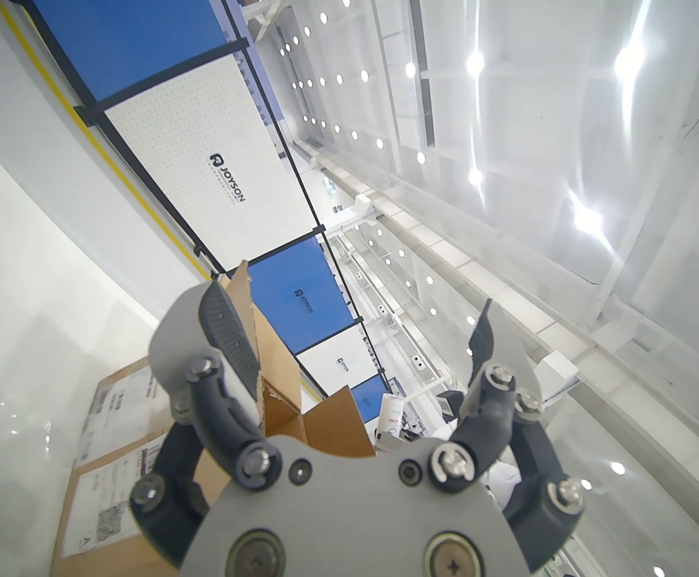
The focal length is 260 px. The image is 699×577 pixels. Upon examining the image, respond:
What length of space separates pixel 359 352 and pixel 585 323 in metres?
4.178

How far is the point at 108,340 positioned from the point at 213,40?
7.355 ft

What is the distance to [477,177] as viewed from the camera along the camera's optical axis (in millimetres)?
5284

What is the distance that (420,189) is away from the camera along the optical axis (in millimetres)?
6776

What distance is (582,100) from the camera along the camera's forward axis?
3.235 m

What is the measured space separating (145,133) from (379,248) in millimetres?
7167

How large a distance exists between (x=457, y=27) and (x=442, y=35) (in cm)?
33.3

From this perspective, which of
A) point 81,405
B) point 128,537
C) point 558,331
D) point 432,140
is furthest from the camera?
point 432,140

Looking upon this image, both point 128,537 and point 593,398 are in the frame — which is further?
point 593,398

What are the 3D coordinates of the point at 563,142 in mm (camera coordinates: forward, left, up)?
(3739, -3134, 2212)

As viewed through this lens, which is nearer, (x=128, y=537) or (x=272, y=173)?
(x=128, y=537)

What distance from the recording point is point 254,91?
6.048ft

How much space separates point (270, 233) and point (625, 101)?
4551 mm

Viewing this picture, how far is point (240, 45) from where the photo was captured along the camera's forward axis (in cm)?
167.7

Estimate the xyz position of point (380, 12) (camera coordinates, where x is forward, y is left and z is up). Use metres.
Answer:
(4.848, -0.470, 5.520)

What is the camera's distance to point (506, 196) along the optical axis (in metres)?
4.977

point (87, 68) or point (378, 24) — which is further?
point (378, 24)

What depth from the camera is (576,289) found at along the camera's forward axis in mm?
4472

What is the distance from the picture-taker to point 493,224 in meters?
5.515

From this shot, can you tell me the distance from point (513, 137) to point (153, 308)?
18.108ft

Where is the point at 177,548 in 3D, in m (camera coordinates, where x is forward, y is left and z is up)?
(0.058, 0.044, -0.064)

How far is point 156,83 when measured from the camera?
165.4 centimetres

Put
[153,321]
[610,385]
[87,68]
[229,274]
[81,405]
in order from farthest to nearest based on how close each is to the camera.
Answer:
[610,385]
[229,274]
[87,68]
[153,321]
[81,405]
